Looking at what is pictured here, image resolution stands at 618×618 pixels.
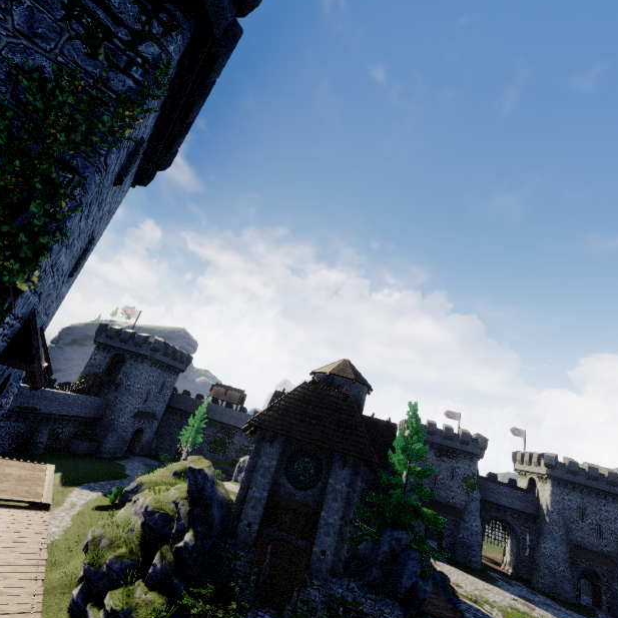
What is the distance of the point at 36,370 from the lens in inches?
278

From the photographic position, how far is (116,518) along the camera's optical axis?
686 inches

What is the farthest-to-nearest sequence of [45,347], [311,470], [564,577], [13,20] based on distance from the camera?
[564,577]
[311,470]
[45,347]
[13,20]

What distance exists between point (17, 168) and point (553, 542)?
63976 millimetres

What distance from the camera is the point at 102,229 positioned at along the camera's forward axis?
13738mm

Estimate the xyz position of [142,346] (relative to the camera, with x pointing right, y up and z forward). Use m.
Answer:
(-25.40, -5.73, 49.19)

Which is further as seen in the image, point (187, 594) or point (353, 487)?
point (353, 487)

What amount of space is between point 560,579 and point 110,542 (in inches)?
2172

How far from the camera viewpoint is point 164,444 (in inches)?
2263

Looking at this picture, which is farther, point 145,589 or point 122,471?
point 122,471

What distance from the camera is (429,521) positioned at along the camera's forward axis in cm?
1707

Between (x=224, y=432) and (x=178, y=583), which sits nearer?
(x=178, y=583)

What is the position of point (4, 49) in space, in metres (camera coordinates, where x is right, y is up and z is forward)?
(-5.54, 4.72, 5.89)

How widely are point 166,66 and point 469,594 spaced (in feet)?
150

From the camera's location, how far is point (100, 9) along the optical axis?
22.8ft

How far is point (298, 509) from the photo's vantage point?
1609 centimetres

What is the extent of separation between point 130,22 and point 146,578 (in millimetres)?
19180

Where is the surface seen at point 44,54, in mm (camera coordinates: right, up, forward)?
(-5109, 4910, 6251)

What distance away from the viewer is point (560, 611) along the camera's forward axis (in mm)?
35520

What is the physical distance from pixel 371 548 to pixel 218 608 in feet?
24.7

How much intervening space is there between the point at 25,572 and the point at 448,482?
52.5 meters

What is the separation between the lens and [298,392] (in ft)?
63.5

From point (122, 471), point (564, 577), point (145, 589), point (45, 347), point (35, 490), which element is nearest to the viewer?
point (45, 347)
